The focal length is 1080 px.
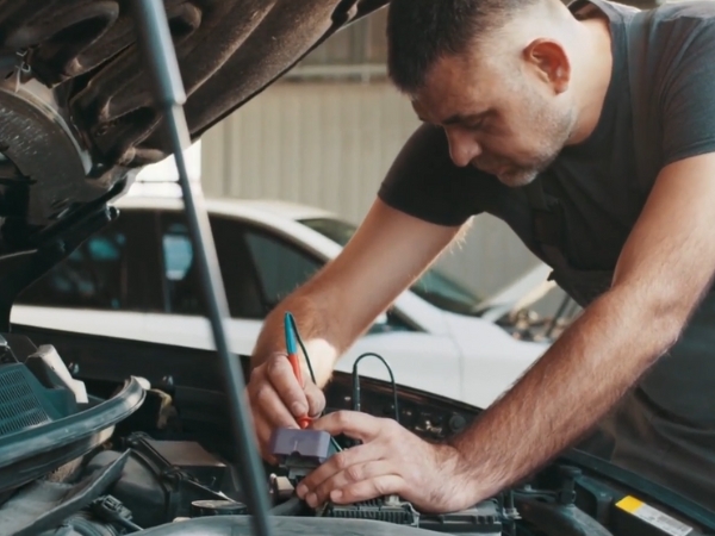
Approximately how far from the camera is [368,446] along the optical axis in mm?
1230

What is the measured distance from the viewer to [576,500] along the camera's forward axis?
1.58 metres

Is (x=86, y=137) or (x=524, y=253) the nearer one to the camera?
(x=86, y=137)

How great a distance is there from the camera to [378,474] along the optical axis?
1.21 m

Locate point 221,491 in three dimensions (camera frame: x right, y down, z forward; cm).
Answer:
(-19, 31, 152)

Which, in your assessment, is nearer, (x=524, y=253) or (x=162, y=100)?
(x=162, y=100)

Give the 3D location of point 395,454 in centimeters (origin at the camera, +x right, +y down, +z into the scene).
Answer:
(4, 21, 123)

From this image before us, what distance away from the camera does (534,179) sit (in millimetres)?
1630

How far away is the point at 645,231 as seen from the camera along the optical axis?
138 cm

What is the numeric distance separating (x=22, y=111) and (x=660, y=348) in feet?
2.84

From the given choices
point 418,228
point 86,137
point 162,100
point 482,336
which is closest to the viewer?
point 162,100

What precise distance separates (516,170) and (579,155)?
107 mm

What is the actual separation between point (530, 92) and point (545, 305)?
16.2 ft

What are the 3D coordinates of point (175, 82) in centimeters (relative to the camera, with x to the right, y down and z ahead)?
(-12, -12, 70)

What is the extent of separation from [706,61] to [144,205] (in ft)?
9.69

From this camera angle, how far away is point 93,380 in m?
1.85

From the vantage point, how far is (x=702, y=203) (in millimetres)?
1366

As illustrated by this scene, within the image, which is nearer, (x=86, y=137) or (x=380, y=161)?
(x=86, y=137)

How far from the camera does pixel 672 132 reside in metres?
1.44

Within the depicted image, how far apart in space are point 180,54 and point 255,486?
91 centimetres

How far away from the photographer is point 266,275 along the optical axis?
4.01m

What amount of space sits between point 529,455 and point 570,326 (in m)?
0.18

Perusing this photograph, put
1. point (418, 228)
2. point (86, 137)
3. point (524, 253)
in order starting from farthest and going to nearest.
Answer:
point (524, 253), point (418, 228), point (86, 137)
